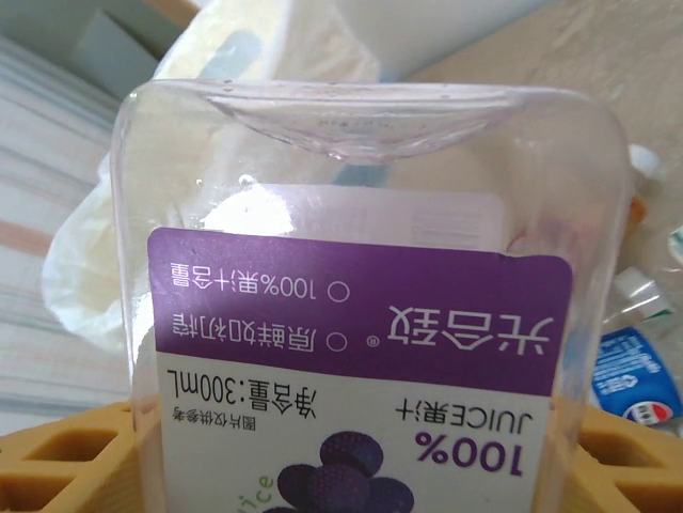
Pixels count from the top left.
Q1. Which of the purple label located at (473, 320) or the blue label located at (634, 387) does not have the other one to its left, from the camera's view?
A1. The purple label

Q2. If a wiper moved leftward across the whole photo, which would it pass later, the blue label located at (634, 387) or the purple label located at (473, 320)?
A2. The purple label

